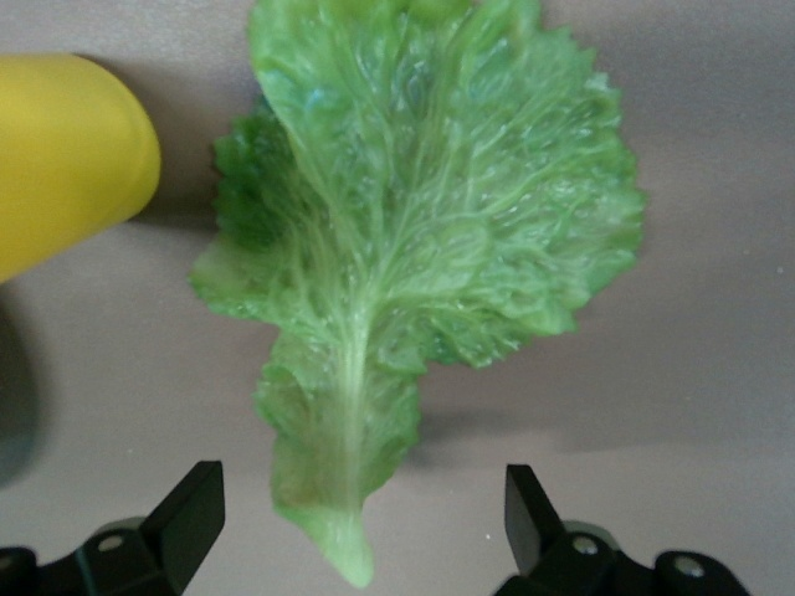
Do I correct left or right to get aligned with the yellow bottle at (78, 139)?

Left!

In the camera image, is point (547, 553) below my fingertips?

Yes

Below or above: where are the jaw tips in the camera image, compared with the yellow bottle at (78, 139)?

Below

